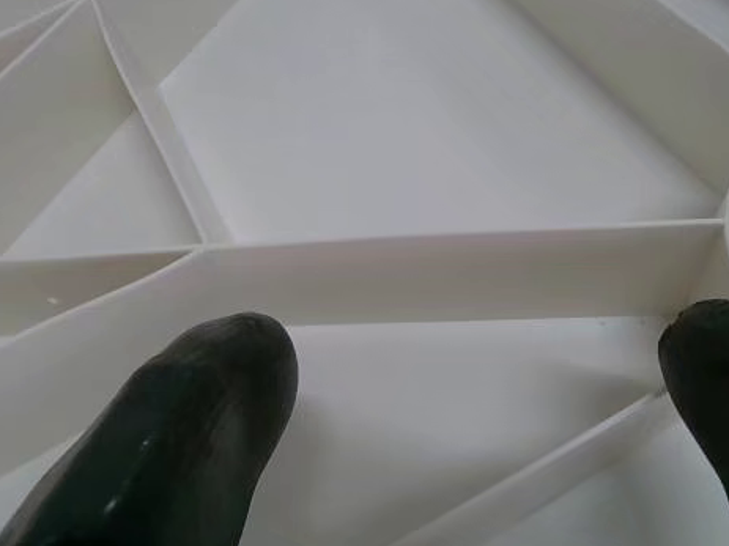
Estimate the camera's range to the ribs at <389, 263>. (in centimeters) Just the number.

11.3

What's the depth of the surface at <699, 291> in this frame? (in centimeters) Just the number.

10.9

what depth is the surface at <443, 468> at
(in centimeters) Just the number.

11.2

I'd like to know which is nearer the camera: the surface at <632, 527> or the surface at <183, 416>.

surface at <183, 416>

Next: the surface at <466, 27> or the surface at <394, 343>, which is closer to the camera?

surface at <394, 343>

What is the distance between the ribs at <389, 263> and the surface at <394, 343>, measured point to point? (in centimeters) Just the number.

2.2

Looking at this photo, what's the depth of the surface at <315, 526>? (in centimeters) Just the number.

10.9

